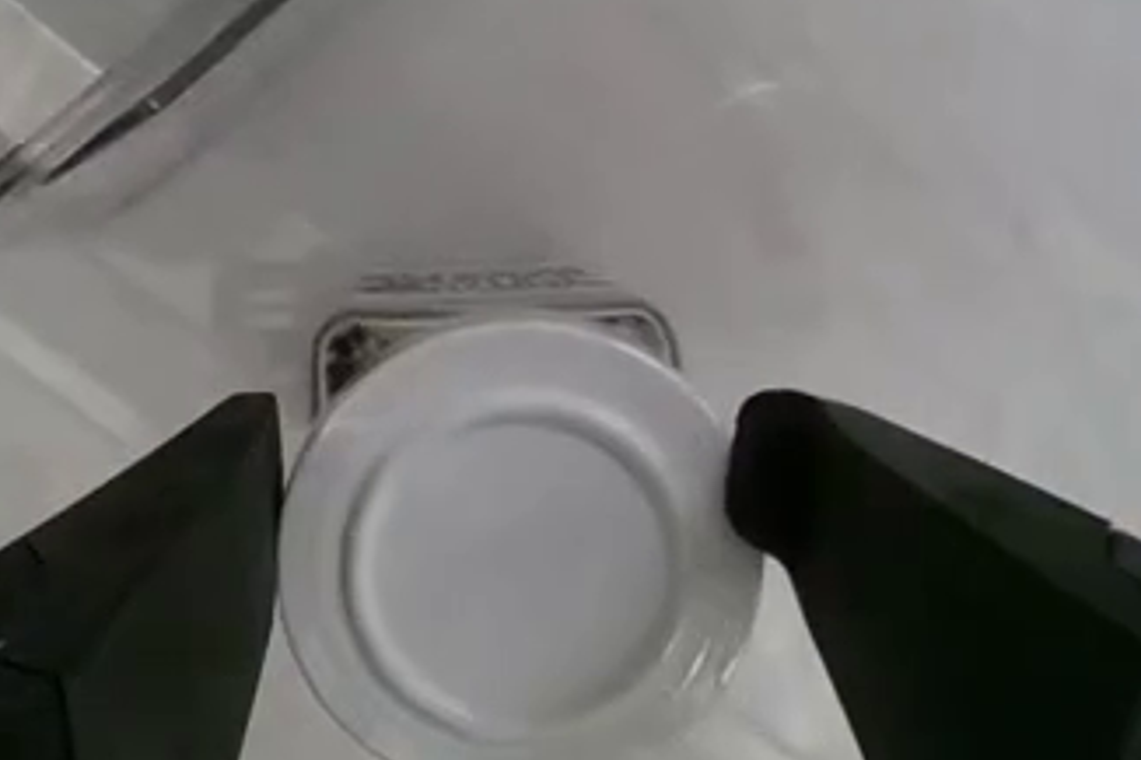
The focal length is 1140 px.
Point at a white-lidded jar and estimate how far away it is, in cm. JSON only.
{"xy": [516, 555], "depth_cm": 9.7}
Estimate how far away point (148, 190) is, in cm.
20.5
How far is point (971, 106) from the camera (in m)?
0.20
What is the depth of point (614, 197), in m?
0.20
